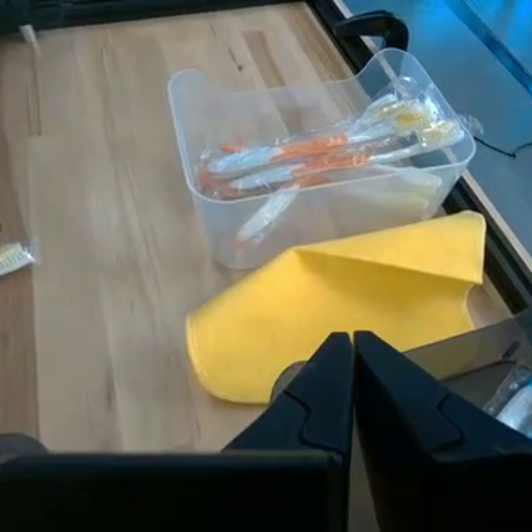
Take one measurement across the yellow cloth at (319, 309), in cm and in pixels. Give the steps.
Actual size ≈ 20.4 cm
Opposite edges: (189, 356), (484, 252)
Size in pixels = √((484 − 189)² + (356 − 252)²) = 313 px
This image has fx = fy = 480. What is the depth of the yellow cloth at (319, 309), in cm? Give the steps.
Distance from the camera = focal length × actual size ÷ size in pixels = 480 × 20.4 ÷ 313 = 31.3 cm
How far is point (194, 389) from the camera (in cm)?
29.7
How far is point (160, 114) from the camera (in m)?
0.45
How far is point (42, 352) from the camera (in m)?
0.30
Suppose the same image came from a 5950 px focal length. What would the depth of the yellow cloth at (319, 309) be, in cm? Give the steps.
Distance from the camera = focal length × actual size ÷ size in pixels = 5950 × 20.4 ÷ 313 = 387.8 cm
